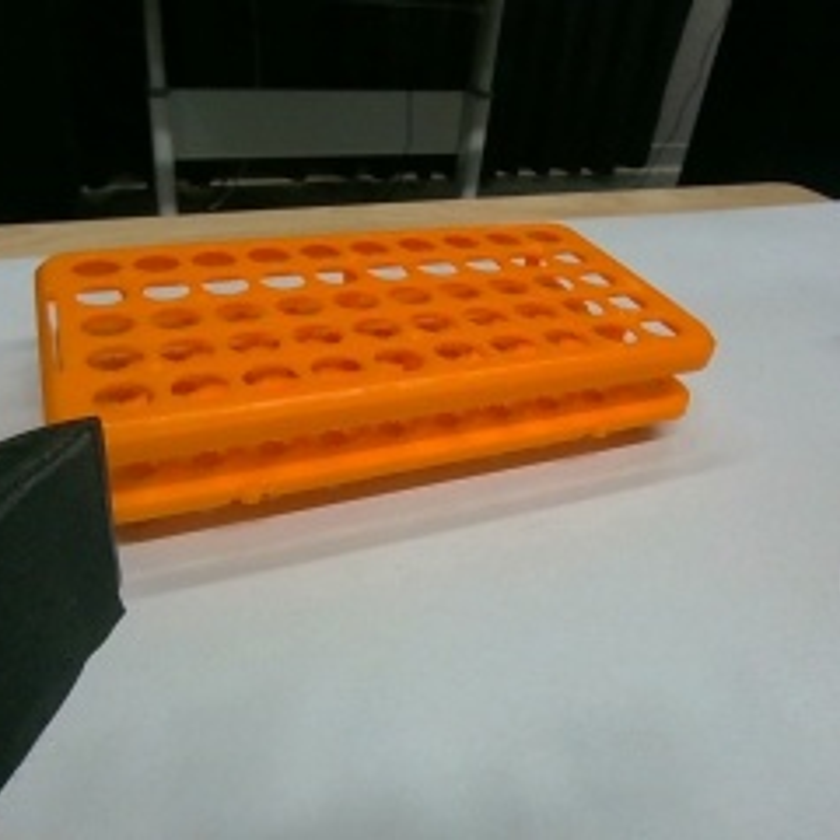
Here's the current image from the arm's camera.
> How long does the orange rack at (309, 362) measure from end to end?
Roughly 9.5 inches.
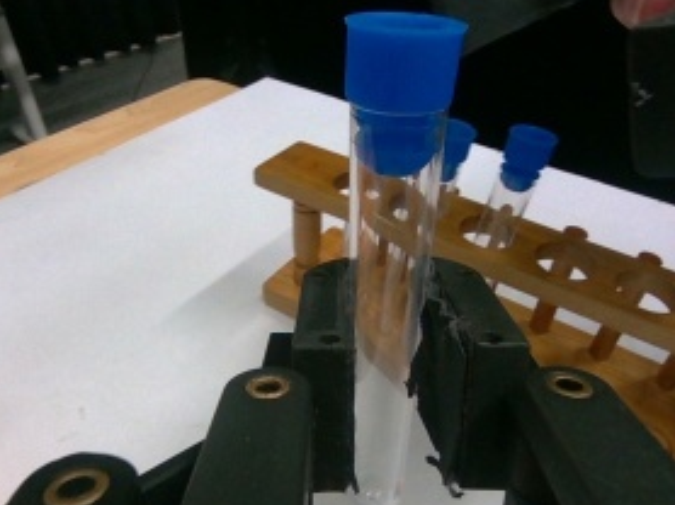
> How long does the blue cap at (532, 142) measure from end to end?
Roughly 0.9 inches.
